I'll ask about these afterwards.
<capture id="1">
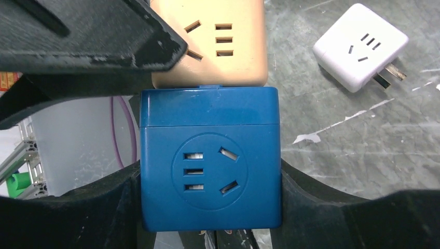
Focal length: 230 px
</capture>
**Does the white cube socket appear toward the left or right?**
right

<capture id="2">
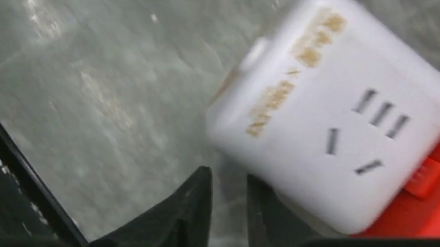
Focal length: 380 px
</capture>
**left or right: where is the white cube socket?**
right

